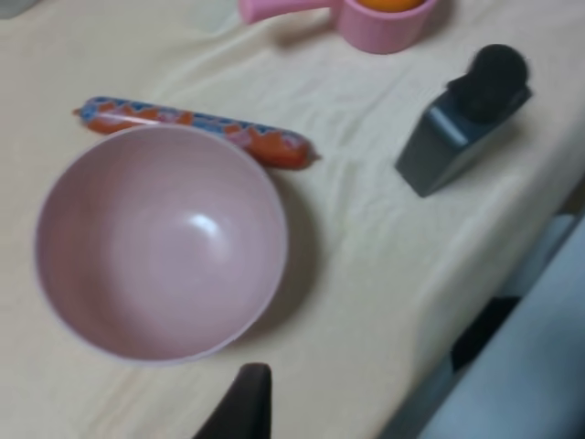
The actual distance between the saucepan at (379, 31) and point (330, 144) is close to 90 mm.
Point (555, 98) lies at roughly 444 mm from the camera.
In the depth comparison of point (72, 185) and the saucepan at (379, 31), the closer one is point (72, 185).
